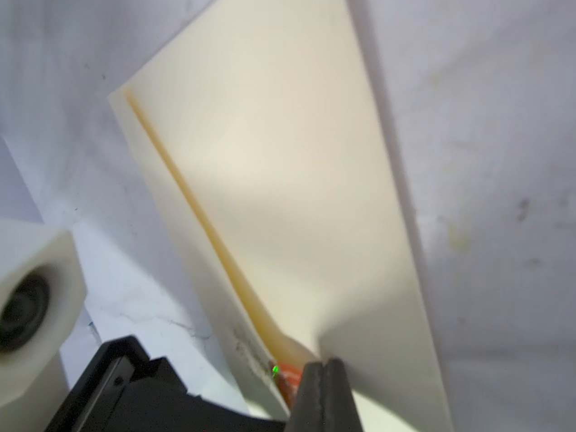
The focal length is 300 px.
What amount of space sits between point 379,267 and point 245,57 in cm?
5.3

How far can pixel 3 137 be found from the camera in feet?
1.303

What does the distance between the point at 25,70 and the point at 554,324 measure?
29.0cm

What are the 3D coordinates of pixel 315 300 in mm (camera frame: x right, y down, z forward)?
(9, 23, 92)

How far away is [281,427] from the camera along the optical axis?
0.372 feet

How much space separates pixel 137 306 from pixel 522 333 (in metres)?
0.268

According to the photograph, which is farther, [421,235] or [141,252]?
[141,252]

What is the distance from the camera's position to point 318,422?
0.071 meters

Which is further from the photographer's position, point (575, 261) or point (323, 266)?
point (323, 266)

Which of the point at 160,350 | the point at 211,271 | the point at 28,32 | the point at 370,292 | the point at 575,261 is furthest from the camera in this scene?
the point at 160,350

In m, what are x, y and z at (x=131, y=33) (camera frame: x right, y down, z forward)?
(-0.049, -0.054, 0.100)

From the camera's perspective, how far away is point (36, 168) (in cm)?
33.2

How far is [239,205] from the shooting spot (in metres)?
0.094

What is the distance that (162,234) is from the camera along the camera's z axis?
15.4 centimetres

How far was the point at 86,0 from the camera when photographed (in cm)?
11.4

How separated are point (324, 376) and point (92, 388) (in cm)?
10.6

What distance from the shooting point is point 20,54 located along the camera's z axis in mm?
206

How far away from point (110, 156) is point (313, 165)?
132mm

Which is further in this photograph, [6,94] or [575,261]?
[6,94]

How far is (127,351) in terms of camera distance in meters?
0.152

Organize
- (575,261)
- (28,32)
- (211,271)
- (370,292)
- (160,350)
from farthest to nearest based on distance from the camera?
(160,350) → (28,32) → (211,271) → (370,292) → (575,261)

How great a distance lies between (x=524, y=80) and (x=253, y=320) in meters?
0.114

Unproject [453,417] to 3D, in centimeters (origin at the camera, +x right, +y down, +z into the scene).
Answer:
(4.2, 4.7, 7.4)
